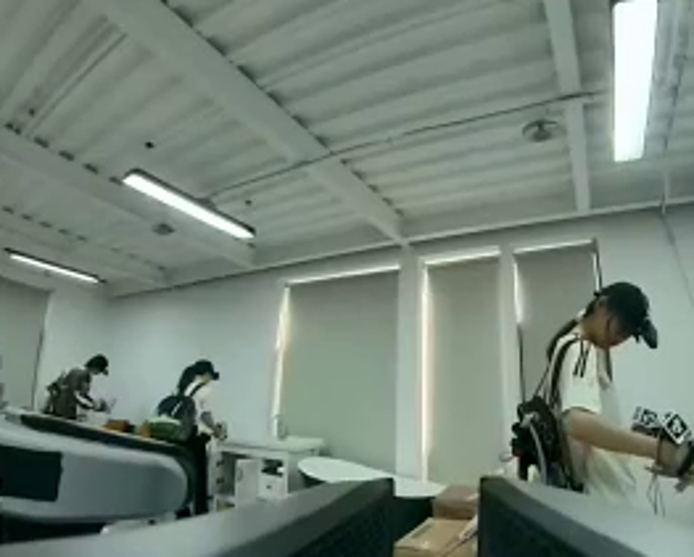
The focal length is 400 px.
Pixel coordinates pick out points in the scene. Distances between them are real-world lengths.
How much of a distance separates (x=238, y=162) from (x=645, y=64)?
2.710m

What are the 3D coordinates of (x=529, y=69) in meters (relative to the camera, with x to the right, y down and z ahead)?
(0.948, -1.153, 1.866)

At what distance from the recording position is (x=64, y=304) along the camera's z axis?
5092 millimetres

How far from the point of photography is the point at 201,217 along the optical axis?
10.339ft

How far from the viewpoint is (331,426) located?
146.52 inches

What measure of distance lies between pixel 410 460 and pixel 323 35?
3.166m

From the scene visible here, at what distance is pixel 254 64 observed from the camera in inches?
82.85

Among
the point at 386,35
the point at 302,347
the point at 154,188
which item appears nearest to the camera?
the point at 386,35

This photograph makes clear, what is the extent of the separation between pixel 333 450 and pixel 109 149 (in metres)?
3.178

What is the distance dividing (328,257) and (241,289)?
118.1 cm

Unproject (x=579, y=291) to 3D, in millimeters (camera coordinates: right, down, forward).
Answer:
(1898, 112, 2915)

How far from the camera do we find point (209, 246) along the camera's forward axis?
4123 millimetres

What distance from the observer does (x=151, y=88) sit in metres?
2.302

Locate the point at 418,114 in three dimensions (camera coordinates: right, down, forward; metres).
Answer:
(0.418, -1.026, 2.360)

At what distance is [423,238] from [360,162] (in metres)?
1.018

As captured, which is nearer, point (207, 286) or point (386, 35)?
point (386, 35)

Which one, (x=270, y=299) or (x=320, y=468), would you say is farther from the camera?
(x=270, y=299)

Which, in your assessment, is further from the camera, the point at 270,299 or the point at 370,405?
the point at 270,299

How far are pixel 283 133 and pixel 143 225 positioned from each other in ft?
8.048

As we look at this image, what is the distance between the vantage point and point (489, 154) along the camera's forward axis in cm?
262.9

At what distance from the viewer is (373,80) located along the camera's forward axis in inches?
84.18

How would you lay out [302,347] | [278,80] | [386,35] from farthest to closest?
[302,347] > [278,80] > [386,35]

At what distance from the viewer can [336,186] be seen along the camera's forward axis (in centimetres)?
292.0
